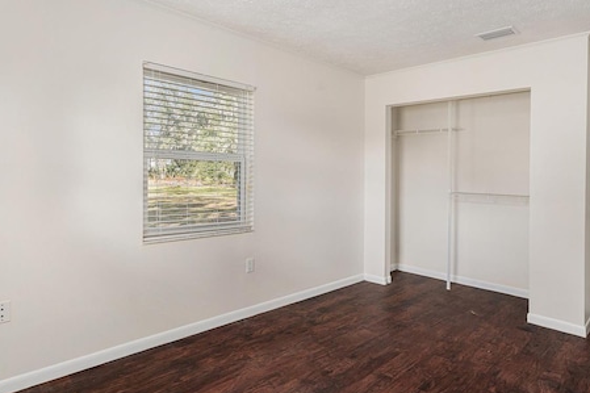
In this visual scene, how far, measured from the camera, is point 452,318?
354cm

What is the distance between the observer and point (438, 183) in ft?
15.6

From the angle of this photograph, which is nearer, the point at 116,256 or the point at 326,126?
the point at 116,256

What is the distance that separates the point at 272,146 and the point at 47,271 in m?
1.99

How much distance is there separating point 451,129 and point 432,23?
1.68 meters

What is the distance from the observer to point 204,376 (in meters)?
2.70

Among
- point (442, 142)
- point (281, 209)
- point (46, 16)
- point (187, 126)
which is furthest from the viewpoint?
point (442, 142)

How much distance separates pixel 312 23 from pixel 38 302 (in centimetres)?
270

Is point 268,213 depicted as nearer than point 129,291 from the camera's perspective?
No

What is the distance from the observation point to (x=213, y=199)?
11.3 ft

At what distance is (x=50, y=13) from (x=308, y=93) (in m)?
2.25

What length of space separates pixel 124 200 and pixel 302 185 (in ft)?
5.75

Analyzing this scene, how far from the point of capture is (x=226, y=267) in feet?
11.5

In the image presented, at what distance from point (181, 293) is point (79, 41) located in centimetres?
194

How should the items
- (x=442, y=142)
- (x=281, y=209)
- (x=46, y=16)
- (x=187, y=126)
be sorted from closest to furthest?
1. (x=46, y=16)
2. (x=187, y=126)
3. (x=281, y=209)
4. (x=442, y=142)

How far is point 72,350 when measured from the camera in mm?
2759

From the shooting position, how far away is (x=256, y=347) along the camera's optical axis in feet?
10.1

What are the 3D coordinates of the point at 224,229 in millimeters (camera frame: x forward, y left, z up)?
(3502, 596, -275)

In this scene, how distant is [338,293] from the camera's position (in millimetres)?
4352

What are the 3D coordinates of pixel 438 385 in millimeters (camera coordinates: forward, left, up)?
(2450, -911, -1187)

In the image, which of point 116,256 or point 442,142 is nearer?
point 116,256

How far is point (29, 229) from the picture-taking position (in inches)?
101

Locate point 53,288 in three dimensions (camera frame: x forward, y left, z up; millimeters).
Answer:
(2663, 1491, -564)
